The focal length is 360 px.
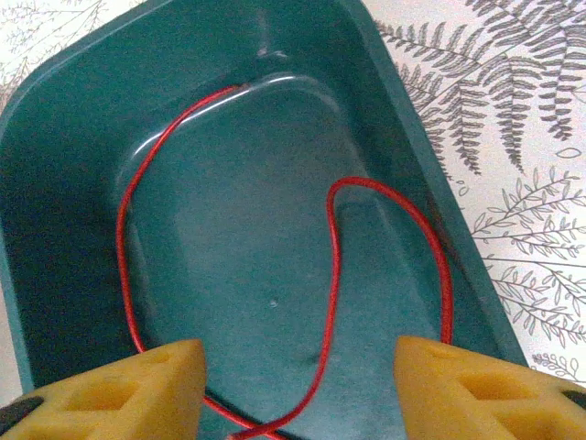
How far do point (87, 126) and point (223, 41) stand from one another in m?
0.077

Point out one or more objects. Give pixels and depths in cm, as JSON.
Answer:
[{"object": "teal tray", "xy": [73, 137], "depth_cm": 16.8}]

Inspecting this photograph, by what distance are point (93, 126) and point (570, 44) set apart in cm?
22.4

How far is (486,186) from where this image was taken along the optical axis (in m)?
0.162

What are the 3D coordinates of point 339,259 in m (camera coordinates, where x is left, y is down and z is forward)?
(-0.021, 0.019, 0.170)

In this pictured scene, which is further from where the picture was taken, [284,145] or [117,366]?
[284,145]

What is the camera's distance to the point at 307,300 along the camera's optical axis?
0.570 feet

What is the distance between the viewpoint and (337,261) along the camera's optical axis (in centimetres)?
17.0

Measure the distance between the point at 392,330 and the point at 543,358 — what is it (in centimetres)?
6.3

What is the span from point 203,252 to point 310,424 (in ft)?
0.325

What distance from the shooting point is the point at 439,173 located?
4.11 inches

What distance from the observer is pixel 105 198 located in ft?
0.631

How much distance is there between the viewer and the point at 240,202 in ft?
0.608

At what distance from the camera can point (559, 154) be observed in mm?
156

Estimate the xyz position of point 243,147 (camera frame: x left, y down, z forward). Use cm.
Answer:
(2.7, -3.8, 18.7)

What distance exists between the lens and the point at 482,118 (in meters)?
0.165

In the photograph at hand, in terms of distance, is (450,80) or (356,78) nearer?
(356,78)
